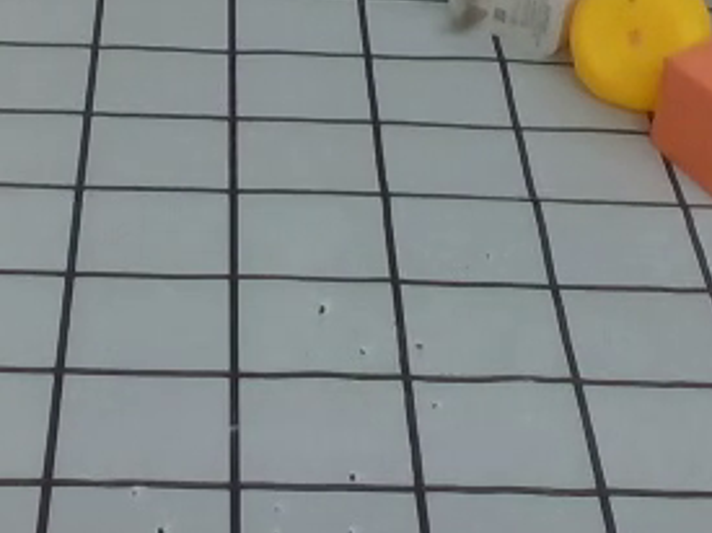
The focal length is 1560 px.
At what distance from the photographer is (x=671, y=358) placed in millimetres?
450

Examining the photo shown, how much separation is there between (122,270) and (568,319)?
0.131 metres

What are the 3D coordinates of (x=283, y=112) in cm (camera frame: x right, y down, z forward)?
(-2.5, -5.2, 52.9)

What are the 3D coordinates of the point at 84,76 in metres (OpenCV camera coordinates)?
(-0.094, -0.066, 0.535)

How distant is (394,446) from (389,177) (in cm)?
12.0

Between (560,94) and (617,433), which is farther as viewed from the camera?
(560,94)

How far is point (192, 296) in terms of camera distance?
1.480ft

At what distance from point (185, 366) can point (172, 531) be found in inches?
2.32

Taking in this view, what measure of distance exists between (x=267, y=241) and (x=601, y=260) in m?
0.103

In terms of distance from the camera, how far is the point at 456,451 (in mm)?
413

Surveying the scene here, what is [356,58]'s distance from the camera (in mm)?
561

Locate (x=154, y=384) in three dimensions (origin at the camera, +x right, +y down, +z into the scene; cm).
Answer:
(-5.5, 3.2, 42.2)

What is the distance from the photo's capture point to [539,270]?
0.476 m

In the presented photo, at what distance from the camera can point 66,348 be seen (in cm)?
42.9

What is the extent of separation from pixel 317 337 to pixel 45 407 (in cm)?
8.0

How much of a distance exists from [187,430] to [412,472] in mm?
60

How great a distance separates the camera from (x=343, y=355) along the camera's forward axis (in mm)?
438

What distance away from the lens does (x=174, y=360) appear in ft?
1.409

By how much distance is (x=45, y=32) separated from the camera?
0.554 metres
